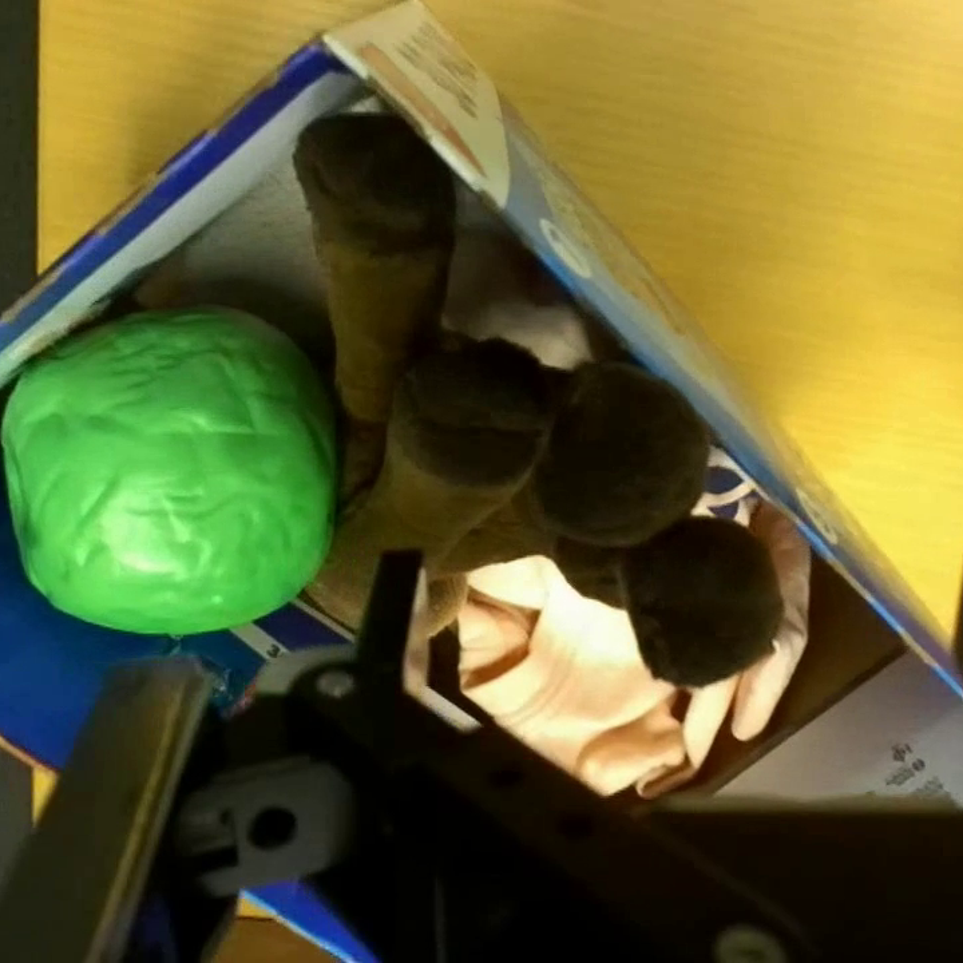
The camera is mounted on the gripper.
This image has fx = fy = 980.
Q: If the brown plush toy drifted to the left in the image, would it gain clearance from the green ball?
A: No.
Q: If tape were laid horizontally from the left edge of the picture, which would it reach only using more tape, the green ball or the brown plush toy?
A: The brown plush toy.
